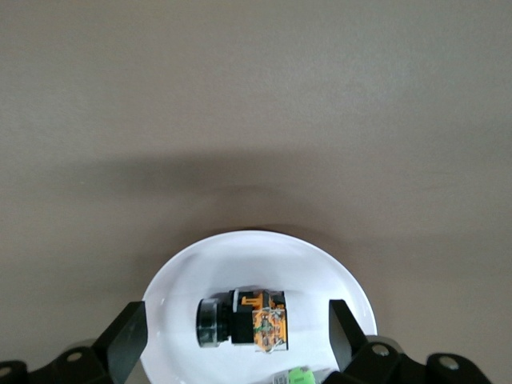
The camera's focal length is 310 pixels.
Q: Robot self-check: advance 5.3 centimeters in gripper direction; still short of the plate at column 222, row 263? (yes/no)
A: Yes
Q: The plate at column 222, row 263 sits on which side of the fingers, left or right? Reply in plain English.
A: To bring the tool in line with the plate at column 222, row 263, nudge it left.
